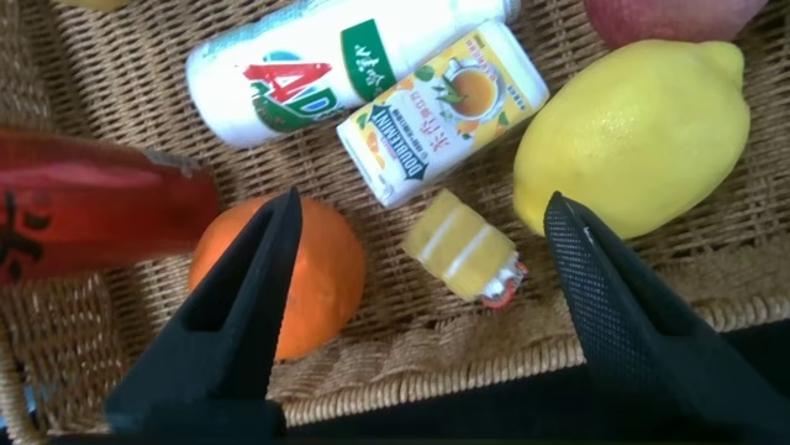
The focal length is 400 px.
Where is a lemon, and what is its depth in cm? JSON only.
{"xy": [630, 130], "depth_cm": 12.9}
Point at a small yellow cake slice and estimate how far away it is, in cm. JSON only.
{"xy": [463, 247], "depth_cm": 13.7}
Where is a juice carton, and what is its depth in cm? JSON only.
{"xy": [446, 116], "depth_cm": 16.1}
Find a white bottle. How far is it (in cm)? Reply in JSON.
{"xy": [321, 68], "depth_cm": 16.7}
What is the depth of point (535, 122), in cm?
15.4
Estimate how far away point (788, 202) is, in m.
0.177
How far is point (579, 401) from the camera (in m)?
0.200
